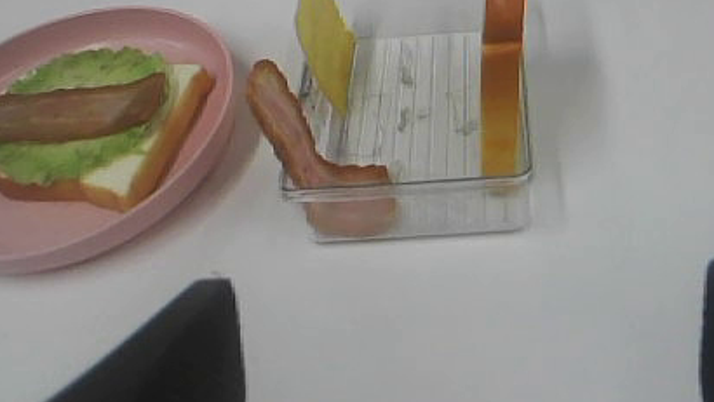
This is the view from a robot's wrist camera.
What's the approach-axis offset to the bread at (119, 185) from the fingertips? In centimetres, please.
34 centimetres
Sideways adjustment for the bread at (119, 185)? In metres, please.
left 0.18 metres
